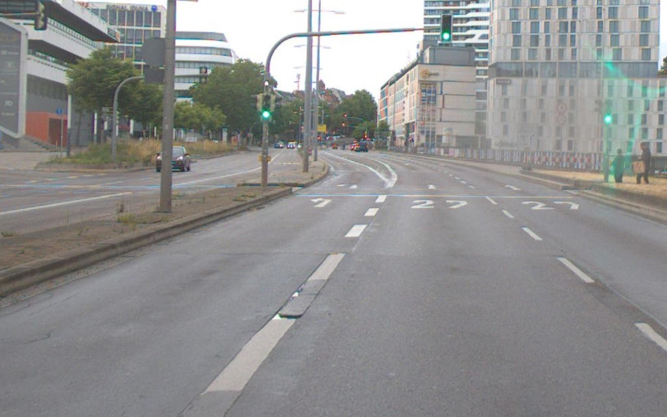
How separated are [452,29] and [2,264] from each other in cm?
2728

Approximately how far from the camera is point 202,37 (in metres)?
22.5

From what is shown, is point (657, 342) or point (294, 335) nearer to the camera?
point (657, 342)

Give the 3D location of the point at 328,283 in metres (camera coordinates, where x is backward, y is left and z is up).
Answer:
(-13.00, 0.05, -0.84)

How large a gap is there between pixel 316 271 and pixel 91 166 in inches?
1924

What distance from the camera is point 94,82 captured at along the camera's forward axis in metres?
65.5

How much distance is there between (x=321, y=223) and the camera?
22856 mm

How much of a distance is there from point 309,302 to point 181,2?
12267 mm

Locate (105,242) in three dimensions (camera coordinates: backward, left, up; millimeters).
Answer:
(-16560, 3350, -460)

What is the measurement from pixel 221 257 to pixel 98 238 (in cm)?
203

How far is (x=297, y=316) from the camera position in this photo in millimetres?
10444

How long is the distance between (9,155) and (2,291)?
204 ft

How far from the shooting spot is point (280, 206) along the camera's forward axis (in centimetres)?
2968

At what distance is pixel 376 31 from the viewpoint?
127ft

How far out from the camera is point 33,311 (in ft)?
36.6

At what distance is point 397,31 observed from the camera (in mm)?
38773

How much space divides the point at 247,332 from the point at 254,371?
1.75 m

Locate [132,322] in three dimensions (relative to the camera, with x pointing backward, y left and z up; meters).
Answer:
(-10.27, 1.82, -0.98)

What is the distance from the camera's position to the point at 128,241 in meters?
16.9
